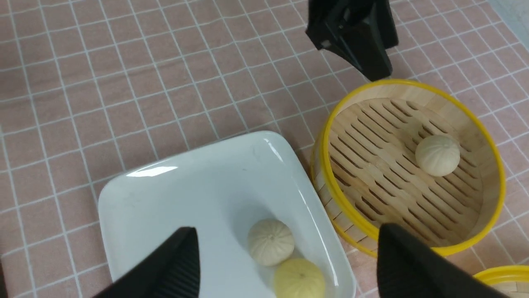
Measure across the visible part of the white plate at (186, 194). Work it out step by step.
True size: about 25.5 cm
Edge pixels: (98, 214), (326, 214)
Size in pixels = 326 - 98 = 228 px
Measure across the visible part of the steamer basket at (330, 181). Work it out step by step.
True size: about 23.1 cm
Edge pixels: (310, 170), (502, 165)
Size in pixels = sqrt((502 - 310)^2 + (170 - 165)^2) = 192 px
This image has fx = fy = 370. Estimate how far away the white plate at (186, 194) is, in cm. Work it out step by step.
Depth = focal length * true size / size in pixels = 370 * 25.5 / 228 = 41.4 cm
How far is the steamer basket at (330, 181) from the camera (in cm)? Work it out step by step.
Depth = focal length * true size / size in pixels = 370 * 23.1 / 192 = 44.5 cm
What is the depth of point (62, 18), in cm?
54.5
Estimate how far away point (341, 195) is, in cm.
41.1
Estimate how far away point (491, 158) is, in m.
0.465
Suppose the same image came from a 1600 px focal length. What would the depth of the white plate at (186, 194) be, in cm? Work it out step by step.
Depth = focal length * true size / size in pixels = 1600 * 25.5 / 228 = 178.9 cm
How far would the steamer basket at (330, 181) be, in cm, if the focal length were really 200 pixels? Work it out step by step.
Depth = focal length * true size / size in pixels = 200 * 23.1 / 192 = 24.1 cm
